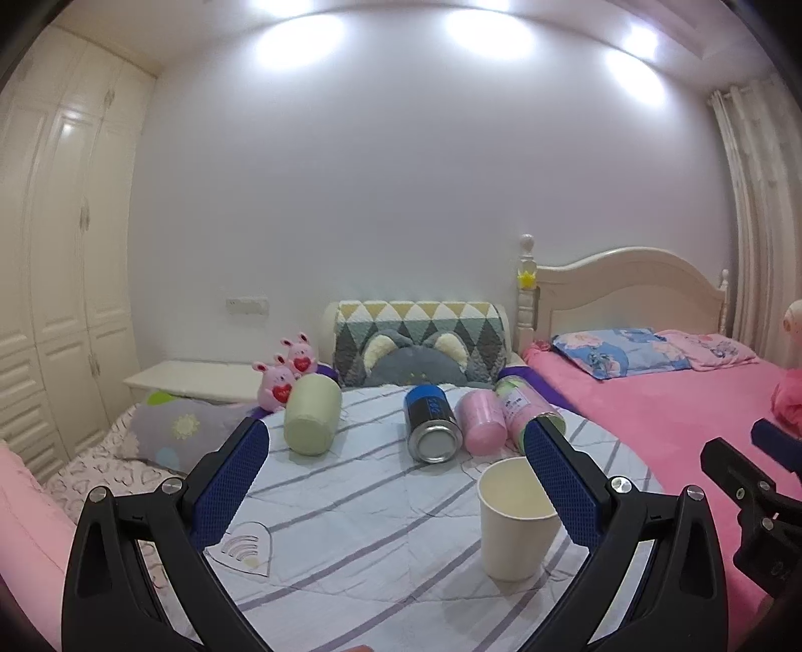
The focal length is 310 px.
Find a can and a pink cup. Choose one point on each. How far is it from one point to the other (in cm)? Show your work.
Can: pixel (432, 431), depth ~ 33.4 cm
Pink cup: pixel (480, 417), depth ~ 35.0 cm
Gap in the image plane ~ 6.0 cm
Depth gap = 35.0 - 33.4 = 1.6 cm
Straight-line distance = sqrt(gap in the image plane**2 + depth gap**2) = sqrt(6.0**2 + 1.6**2) = 6.2 cm
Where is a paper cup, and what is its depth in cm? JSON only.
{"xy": [522, 528], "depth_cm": 14.8}
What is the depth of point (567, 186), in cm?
116.1
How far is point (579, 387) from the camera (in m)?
0.88
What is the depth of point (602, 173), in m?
1.13
